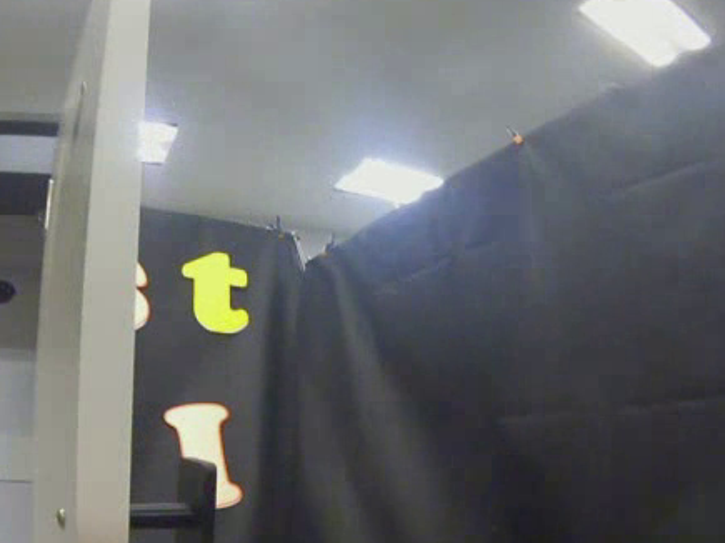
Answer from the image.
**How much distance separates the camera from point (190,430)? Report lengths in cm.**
Depth: 124.9cm.

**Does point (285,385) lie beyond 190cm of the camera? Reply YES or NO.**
NO

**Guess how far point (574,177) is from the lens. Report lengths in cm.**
Its depth is about 89.6cm.

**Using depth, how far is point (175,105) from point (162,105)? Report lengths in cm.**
About 7.5cm, straight-line.

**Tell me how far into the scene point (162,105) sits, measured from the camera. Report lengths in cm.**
288.5cm from the camera.

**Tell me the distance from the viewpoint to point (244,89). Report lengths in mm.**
I'd estimate 2851mm.

